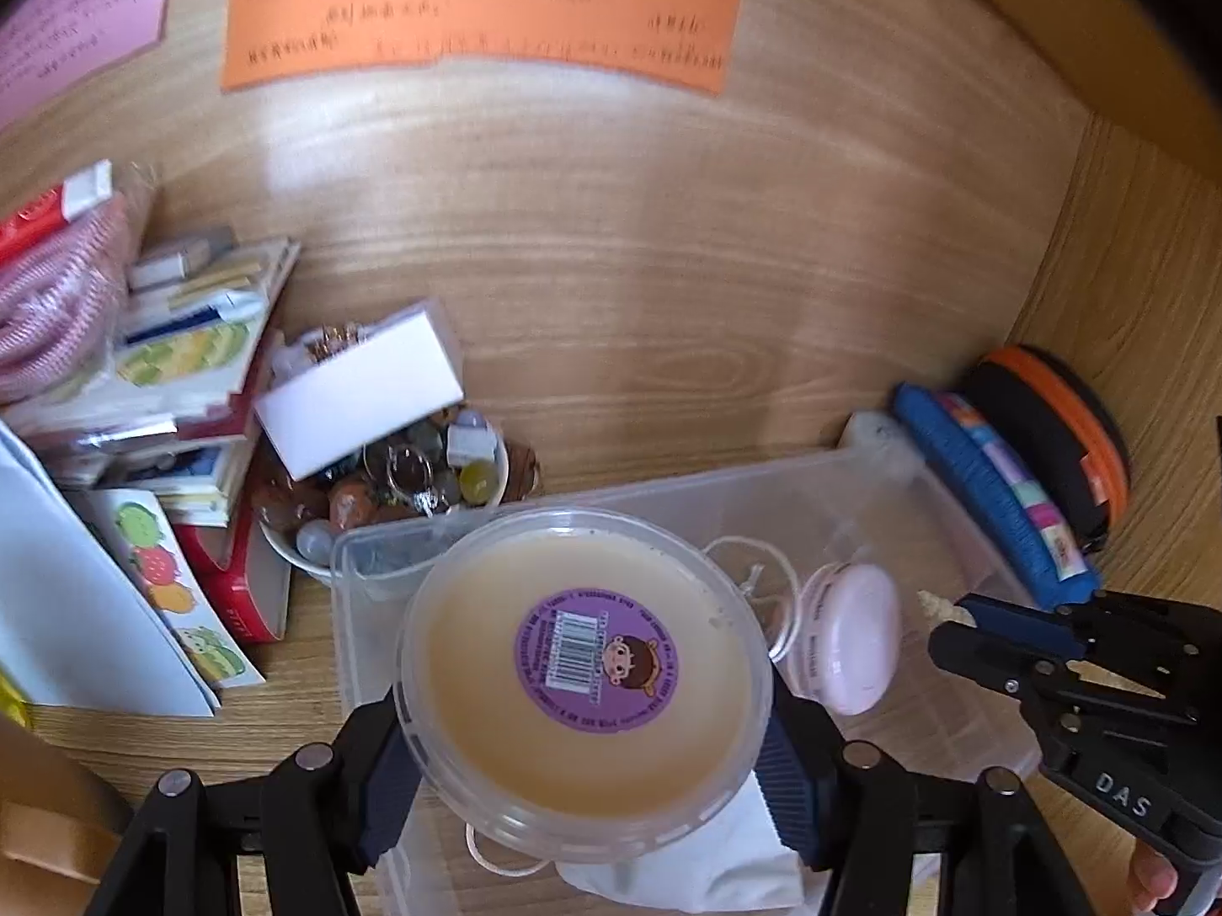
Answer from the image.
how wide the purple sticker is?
2.8 centimetres

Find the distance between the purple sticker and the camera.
8.5 centimetres

